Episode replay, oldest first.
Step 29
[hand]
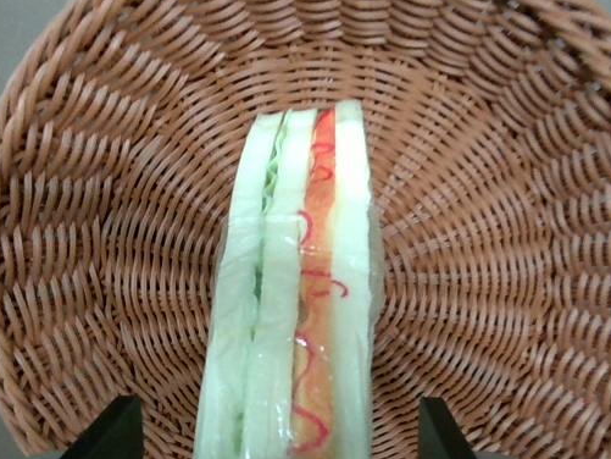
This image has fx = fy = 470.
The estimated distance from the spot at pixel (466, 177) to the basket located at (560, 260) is 6.0 centimetres.
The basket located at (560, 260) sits 21.6 centimetres from the camera.
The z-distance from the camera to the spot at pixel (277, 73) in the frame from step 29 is 21.4 centimetres.
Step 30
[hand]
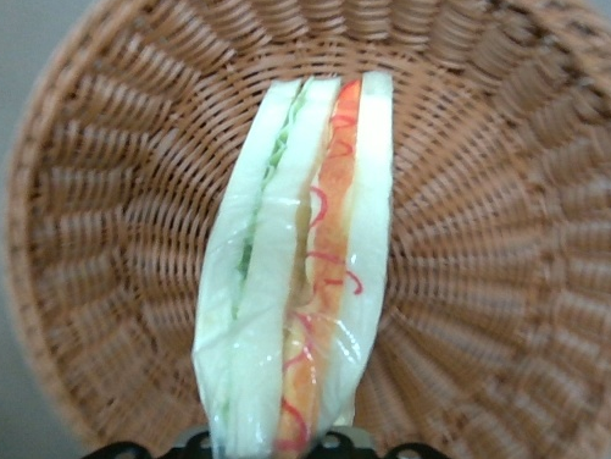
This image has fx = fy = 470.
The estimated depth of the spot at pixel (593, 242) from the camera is 20.7 centimetres.
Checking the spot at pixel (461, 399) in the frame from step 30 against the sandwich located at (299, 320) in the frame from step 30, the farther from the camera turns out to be the spot at pixel (461, 399) in the frame from step 30.
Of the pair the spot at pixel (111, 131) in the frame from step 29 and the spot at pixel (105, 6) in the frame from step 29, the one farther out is the spot at pixel (111, 131) in the frame from step 29.
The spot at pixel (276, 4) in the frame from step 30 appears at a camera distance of 20.7 centimetres.
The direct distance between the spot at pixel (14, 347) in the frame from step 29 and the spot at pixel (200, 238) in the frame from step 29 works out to 9.2 centimetres.
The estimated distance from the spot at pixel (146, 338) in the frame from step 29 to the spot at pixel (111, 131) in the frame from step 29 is 10.1 centimetres.
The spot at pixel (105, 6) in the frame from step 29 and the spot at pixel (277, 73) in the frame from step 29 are 7.2 centimetres apart.
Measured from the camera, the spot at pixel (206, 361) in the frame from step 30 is 12.1 centimetres away.
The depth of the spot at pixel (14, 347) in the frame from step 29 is 20.4 centimetres.
